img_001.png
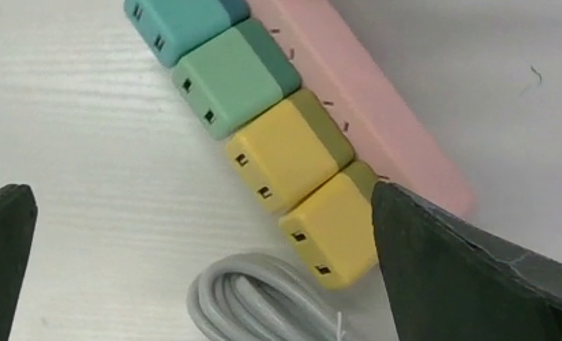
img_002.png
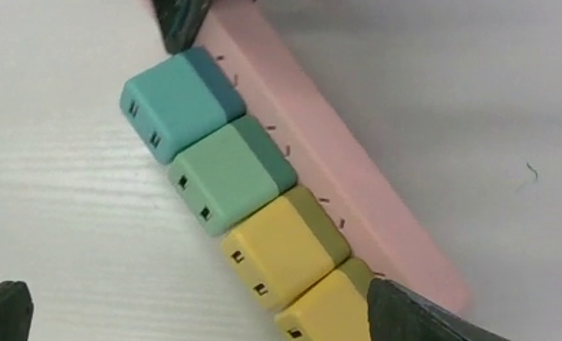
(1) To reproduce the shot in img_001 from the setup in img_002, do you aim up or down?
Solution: down
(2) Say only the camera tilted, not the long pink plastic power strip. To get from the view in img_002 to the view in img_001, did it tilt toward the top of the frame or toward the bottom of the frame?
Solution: toward the bottom of the frame
